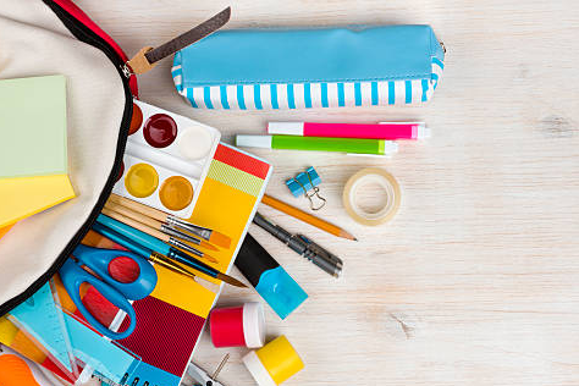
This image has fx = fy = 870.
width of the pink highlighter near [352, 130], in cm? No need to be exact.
about 1cm
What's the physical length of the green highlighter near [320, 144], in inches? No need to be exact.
about 5in
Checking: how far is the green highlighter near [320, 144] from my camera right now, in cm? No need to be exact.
about 67cm
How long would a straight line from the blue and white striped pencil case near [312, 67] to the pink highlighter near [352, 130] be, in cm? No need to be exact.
about 6cm
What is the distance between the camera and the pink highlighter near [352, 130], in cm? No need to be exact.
about 67cm
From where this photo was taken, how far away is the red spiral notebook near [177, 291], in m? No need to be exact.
about 0.66m
